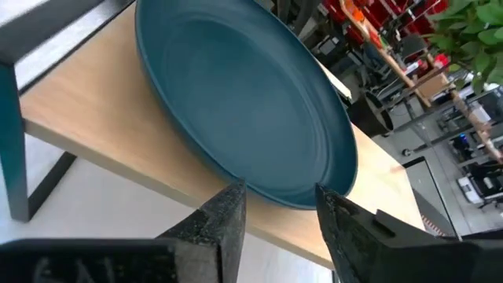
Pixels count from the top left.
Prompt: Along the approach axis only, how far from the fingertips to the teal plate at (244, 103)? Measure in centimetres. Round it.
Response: 10 cm.

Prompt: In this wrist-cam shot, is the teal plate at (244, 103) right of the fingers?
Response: No.

